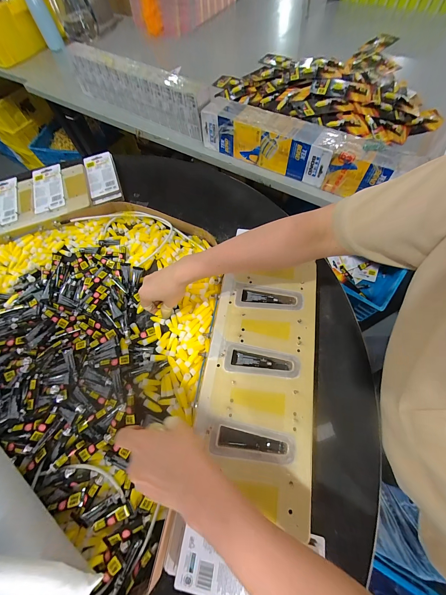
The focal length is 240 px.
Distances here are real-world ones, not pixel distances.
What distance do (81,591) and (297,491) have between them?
26.2cm

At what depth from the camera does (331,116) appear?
66.9cm

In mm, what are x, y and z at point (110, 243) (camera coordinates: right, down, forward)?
(-254, -123, 535)

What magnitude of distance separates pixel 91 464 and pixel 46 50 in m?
1.600

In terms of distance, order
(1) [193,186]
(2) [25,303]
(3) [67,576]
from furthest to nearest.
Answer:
(1) [193,186] > (2) [25,303] > (3) [67,576]

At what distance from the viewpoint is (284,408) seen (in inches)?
13.40

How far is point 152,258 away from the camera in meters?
0.508

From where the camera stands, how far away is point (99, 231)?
553mm

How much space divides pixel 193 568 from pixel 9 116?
2458 millimetres

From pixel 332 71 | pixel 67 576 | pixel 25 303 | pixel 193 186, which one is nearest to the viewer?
pixel 67 576

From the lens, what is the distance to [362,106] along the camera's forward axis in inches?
26.96

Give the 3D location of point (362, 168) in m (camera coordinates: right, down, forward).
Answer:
(0.296, -0.274, 0.503)

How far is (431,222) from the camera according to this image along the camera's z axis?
21.3 centimetres

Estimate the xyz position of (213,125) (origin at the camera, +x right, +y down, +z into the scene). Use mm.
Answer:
(-24, -449, 618)

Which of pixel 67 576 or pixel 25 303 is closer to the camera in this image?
pixel 67 576

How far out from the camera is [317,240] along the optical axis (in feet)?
1.014

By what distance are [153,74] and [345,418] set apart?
2.973 ft

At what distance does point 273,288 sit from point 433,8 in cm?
182.1

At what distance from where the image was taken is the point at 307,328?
1.266ft

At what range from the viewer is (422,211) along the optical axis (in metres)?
0.213

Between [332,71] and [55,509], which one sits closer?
[55,509]

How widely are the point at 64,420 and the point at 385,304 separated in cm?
76.8

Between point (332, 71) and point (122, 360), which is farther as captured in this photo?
point (332, 71)
